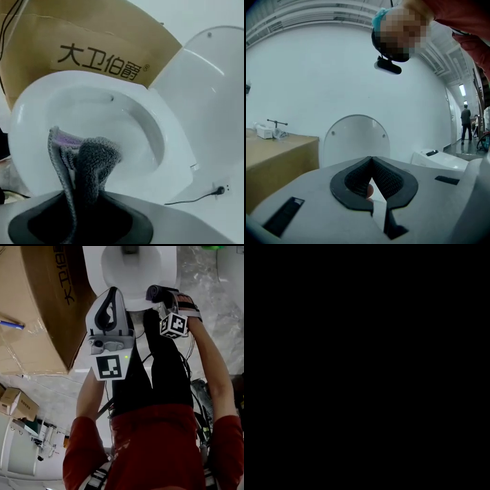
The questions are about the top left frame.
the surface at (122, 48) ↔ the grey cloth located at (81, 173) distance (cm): 43.8
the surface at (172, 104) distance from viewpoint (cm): 36.5
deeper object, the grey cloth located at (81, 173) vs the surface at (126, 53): surface at (126, 53)
